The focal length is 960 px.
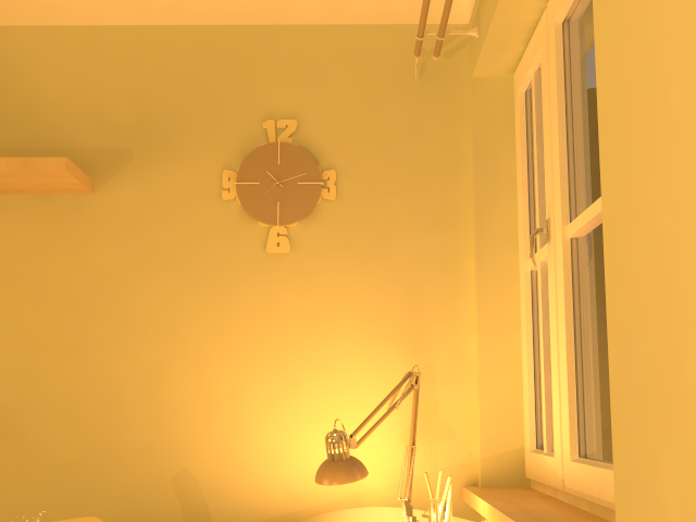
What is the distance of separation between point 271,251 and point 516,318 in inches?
30.6

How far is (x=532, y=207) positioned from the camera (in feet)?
9.36

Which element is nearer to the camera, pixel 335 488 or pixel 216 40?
pixel 335 488

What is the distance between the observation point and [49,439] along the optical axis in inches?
115

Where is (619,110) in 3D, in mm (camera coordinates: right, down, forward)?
(382, -213, 1361)

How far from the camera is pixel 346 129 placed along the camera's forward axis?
10.1 feet

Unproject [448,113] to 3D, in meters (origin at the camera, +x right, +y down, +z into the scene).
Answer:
(0.32, -0.47, 3.08)

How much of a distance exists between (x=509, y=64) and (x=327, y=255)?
0.80 m

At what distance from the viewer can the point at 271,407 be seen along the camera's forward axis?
294 cm

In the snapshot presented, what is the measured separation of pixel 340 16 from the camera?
123 inches

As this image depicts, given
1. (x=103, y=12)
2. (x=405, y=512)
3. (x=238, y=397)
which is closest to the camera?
(x=405, y=512)

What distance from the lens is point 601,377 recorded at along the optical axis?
2.06 m

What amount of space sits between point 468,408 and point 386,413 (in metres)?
0.35

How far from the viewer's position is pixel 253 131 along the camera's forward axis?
3.07m

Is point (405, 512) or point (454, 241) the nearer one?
point (405, 512)

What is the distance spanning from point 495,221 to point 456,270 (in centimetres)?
19

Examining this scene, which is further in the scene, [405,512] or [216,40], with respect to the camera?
[216,40]

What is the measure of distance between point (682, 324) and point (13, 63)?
8.48 feet

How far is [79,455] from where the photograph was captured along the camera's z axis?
292 centimetres

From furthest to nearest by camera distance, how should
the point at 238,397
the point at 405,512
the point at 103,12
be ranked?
the point at 103,12 → the point at 238,397 → the point at 405,512

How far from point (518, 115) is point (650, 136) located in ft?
5.70

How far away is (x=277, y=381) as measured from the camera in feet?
9.68

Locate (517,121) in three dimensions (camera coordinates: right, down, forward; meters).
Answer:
(0.52, -0.43, 2.95)
